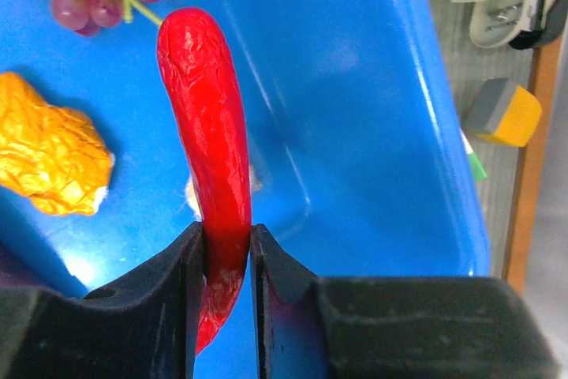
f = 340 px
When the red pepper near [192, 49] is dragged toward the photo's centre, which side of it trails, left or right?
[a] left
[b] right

[a] left

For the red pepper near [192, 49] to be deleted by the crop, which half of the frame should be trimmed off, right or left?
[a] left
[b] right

[a] left

